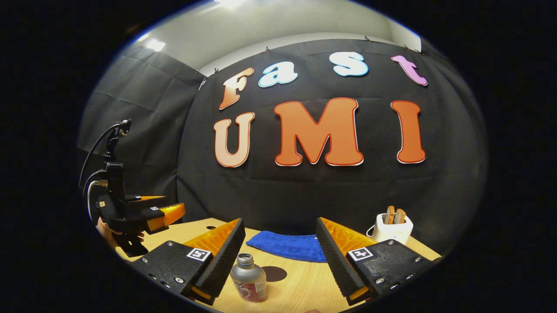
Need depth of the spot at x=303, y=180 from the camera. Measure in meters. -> 0.545 m.
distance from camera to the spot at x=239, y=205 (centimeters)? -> 66.0 cm.
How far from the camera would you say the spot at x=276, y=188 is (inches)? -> 23.2 in.
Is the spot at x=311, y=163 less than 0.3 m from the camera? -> No.
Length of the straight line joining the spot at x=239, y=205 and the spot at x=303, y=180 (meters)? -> 0.366 m.
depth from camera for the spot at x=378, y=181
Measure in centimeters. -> 41.2 cm.
